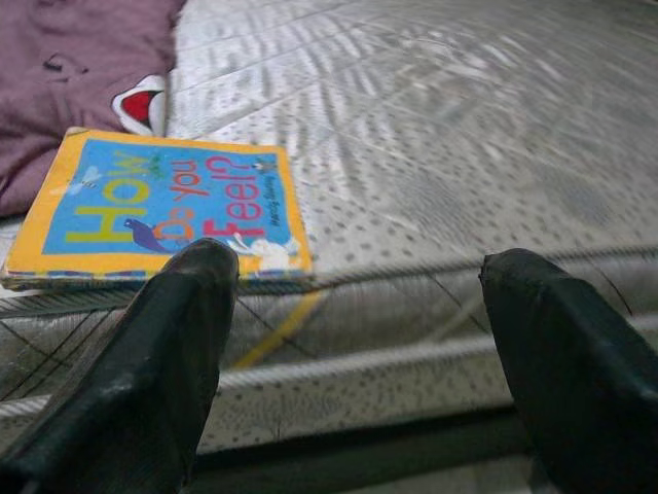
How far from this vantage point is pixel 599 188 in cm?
43.6

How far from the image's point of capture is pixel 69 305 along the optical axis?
0.255m

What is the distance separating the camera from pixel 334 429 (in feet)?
1.323

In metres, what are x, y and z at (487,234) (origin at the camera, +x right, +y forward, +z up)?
(0.135, 0.360, 0.008)

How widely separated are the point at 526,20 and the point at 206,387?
111.1cm

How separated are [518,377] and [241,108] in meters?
0.458

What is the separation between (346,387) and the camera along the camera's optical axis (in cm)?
34.5

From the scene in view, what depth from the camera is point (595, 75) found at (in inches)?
27.68

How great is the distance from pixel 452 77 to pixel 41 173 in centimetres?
53.7

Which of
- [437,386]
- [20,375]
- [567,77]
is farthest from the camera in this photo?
[567,77]

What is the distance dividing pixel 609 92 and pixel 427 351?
1.880 ft

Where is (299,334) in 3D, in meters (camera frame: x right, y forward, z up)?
(-0.023, 0.304, -0.067)

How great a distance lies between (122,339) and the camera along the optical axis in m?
0.061

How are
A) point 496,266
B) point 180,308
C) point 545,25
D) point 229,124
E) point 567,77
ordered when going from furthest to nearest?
point 545,25
point 567,77
point 229,124
point 496,266
point 180,308

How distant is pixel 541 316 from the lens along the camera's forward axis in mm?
75

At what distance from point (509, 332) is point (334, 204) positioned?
286 mm

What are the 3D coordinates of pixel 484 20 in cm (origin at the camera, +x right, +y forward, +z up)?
(32.8, 89.0, 47.8)

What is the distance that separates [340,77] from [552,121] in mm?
285

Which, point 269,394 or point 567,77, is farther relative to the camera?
point 567,77

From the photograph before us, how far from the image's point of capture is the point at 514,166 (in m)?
0.448

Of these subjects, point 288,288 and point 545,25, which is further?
point 545,25

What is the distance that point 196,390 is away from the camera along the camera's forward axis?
74mm
